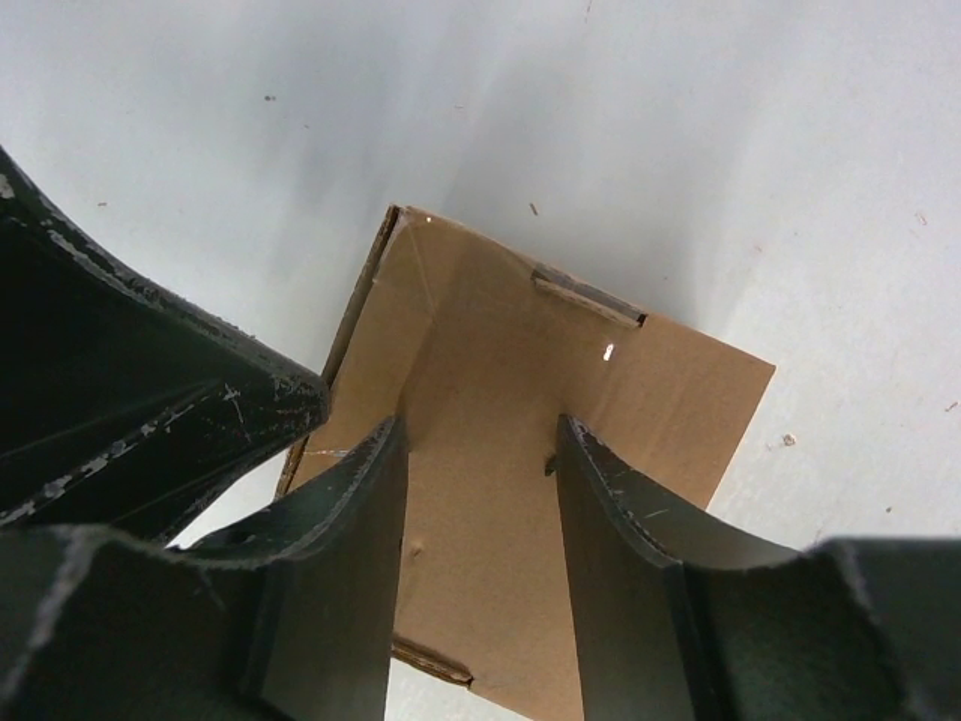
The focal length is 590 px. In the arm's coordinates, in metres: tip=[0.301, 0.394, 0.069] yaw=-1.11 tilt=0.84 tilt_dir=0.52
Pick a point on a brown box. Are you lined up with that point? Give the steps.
Brown box: at (469, 338)
Where the gripper would land if it went straight down: (482, 431)
Gap right in the picture ~ -0.003 m
Gap up in the picture ~ 0.024 m
Picture right, in the arm's axes = (cos(yaw), sin(yaw)) = (cos(-1.11), sin(-1.11)) = (0.445, -0.896)
Picture up, in the arm's axes = (-sin(yaw), cos(yaw)) = (0.896, 0.445)
Move = gap right * picture right + gap up * picture up = -0.003 * (0.445, -0.896) + 0.024 * (0.896, 0.445) = (0.020, 0.013) m
Target = tip + move = (0.301, 0.394) + (0.020, 0.013) = (0.321, 0.407) m
Distance to move = sqrt(0.020**2 + 0.013**2) = 0.024 m
Lined up (within 0.02 m)? 0.024 >= 0.02, so no
